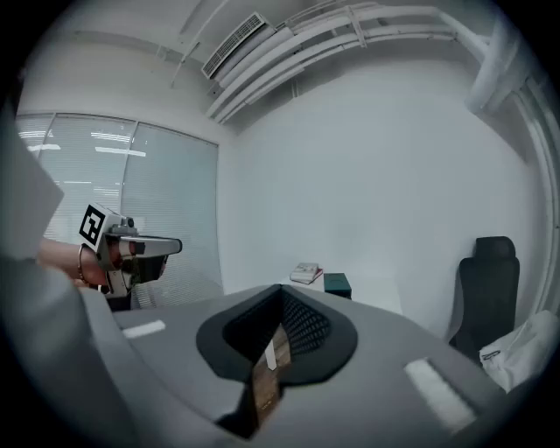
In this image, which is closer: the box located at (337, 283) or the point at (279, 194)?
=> The box located at (337, 283).
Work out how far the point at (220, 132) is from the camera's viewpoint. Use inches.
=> 64.4 inches.
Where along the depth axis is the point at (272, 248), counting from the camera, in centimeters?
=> 141.7 centimeters.
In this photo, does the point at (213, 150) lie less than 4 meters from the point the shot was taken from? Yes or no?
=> Yes.
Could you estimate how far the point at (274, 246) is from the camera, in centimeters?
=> 140.2 centimeters.
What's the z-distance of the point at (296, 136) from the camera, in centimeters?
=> 122.5 centimeters.
